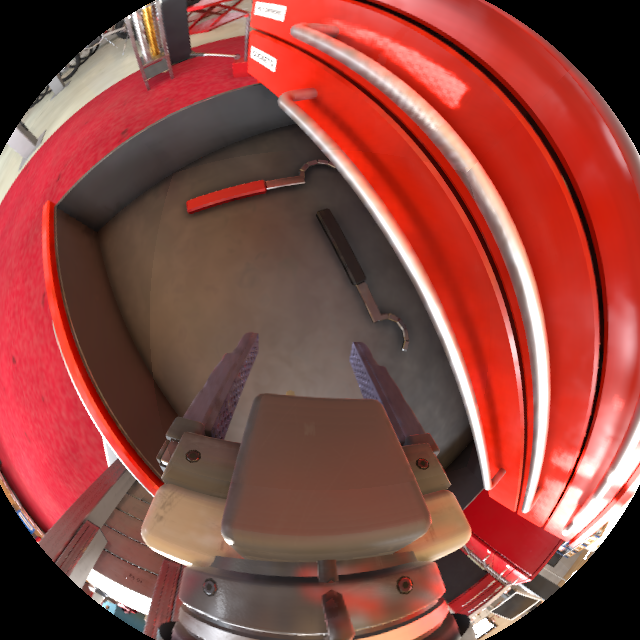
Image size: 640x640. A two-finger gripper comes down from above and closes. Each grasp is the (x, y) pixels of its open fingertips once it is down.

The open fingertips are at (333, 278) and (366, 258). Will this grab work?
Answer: Yes

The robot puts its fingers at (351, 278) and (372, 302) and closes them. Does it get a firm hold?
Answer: No

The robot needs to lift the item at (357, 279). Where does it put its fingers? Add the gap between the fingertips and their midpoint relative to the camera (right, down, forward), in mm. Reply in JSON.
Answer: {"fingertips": [[348, 293], [370, 277]], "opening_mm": 42, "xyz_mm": [57, -49, 302]}

